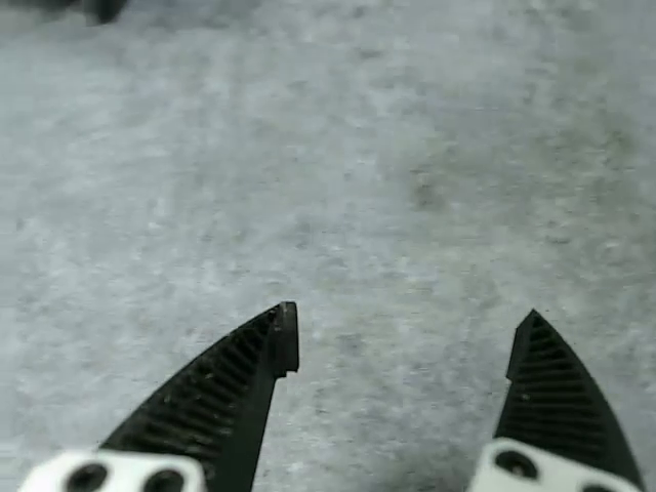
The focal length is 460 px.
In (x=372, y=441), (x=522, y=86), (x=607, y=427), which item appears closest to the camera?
(x=607, y=427)

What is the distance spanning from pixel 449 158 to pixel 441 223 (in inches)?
1.00

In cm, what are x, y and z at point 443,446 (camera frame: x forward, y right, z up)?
(21.2, 5.8, -9.3)

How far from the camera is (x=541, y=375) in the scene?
0.319 feet

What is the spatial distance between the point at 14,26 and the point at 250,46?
0.084 meters

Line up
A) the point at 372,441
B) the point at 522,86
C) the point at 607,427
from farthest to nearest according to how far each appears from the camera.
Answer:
the point at 372,441 > the point at 522,86 > the point at 607,427

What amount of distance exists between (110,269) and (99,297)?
0.045ft

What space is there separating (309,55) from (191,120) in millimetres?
49

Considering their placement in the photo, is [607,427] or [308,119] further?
[308,119]

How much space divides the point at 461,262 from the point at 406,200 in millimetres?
35

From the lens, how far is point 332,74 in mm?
167

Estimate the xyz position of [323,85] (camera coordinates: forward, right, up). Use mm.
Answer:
(168, 3, 56)

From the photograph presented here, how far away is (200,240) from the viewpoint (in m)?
0.186

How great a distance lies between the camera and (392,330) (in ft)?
0.642

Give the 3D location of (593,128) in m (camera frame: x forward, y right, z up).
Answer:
(0.172, 0.102, 0.042)

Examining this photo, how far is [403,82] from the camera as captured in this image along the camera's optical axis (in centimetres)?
16.8

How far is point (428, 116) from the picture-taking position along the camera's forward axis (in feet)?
0.562

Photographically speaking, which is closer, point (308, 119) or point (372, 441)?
point (308, 119)

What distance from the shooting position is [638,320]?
0.640ft

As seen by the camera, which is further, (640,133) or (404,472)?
(404,472)

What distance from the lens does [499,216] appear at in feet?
0.597

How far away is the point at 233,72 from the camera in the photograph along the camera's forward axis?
0.551 ft

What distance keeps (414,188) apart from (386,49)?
0.167 feet
